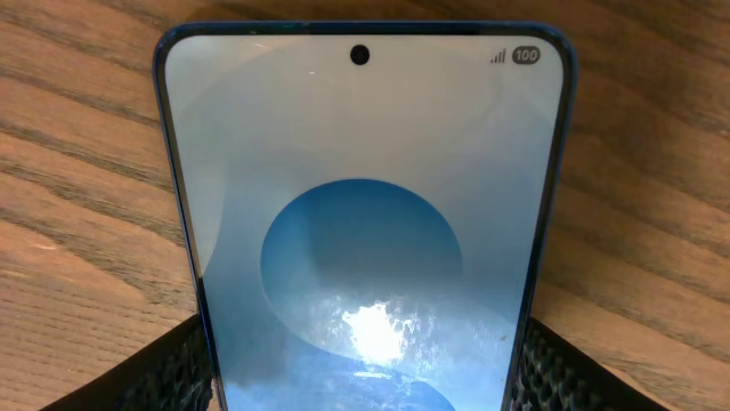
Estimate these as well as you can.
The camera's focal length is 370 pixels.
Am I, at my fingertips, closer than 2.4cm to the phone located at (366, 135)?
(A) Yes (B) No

(B) No

